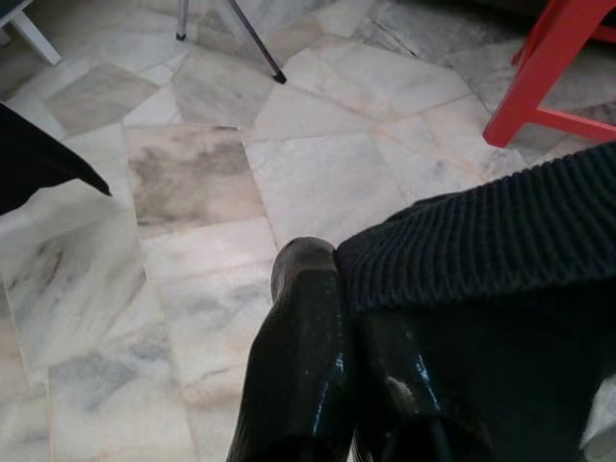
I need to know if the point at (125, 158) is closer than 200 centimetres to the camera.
yes

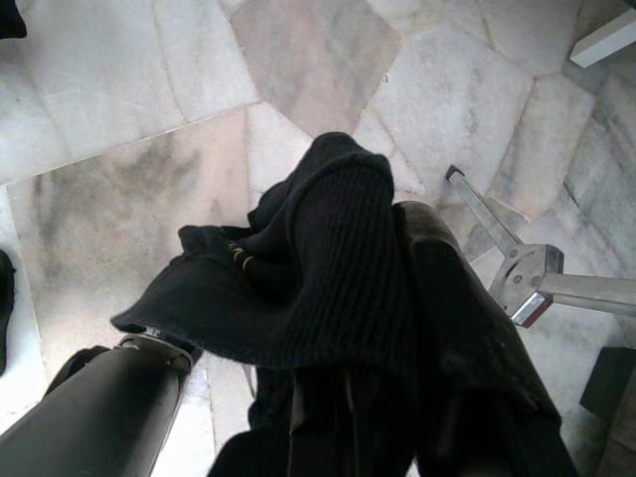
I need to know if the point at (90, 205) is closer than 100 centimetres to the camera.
yes

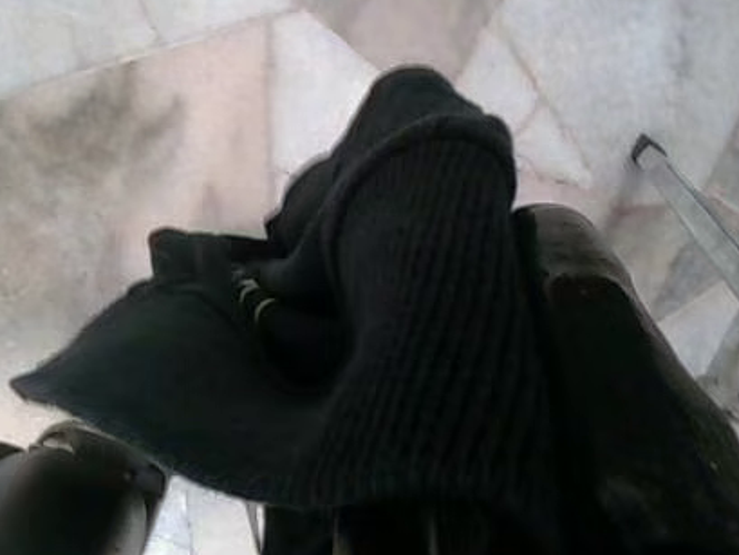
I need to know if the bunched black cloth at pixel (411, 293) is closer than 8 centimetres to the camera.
yes

